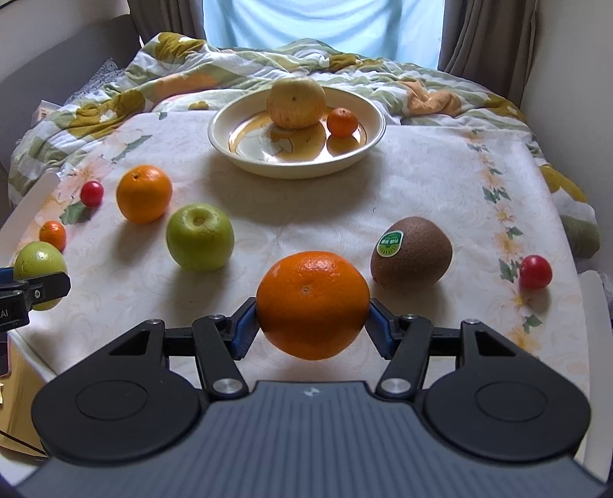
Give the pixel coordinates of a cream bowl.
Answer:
(225, 142)

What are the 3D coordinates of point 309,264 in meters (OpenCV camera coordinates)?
(0.000, 0.011, 0.120)

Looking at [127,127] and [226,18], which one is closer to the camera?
[127,127]

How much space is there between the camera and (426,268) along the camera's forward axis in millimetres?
169

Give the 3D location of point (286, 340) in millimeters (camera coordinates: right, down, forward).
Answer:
(-10, 43, 113)

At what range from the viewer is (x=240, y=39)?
50.05 inches

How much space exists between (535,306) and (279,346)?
0.667 feet

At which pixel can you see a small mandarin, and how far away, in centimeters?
(341,121), 28.7 centimeters

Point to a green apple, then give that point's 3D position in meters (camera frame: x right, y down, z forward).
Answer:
(199, 236), at (-0.072, 0.000, 0.177)

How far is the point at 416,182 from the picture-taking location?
0.264 m

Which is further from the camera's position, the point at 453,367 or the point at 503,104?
the point at 503,104

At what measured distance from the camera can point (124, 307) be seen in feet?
0.601

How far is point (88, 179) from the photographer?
28.9 centimetres

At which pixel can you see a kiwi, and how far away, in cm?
(412, 253), 17.0 cm

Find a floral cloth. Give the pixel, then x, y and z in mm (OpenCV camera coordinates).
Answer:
(421,172), at (115, -67, 275)

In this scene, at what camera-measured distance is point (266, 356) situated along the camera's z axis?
0.541 feet

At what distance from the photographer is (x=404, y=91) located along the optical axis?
0.701 metres

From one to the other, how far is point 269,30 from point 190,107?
0.901m

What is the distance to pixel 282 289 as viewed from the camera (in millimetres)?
115

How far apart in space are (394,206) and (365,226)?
37 mm

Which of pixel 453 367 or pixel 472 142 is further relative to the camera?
pixel 472 142

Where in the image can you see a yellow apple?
(295,101)

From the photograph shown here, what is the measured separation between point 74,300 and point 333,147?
297 mm
